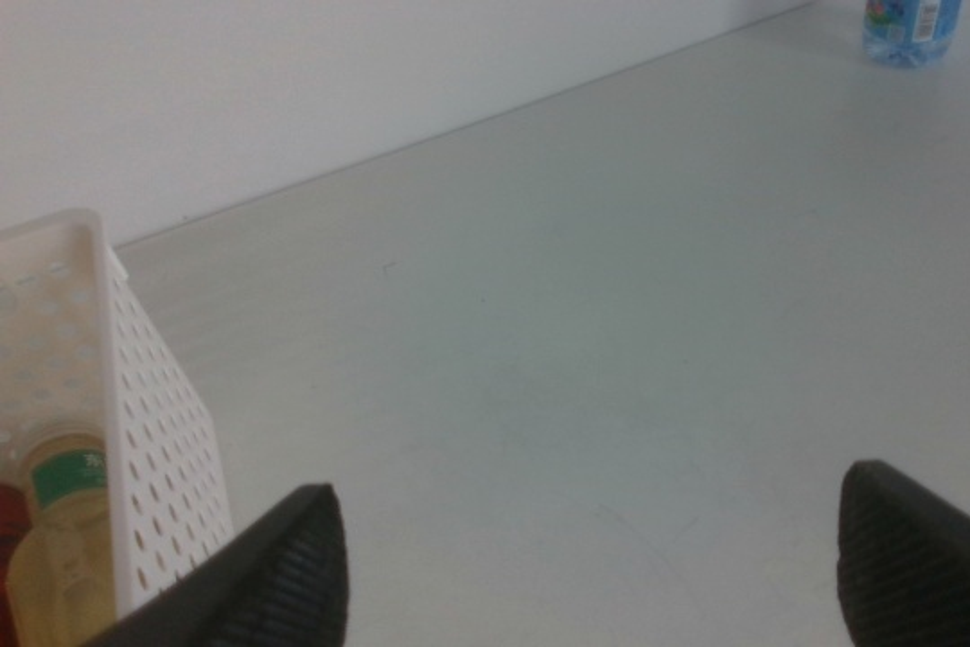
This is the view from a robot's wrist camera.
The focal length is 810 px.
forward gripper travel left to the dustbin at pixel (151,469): 18.8 cm.
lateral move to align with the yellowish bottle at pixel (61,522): 23.3 cm to the left.
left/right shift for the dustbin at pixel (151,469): 17.5 cm to the left.
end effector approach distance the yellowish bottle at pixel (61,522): 20.9 cm.
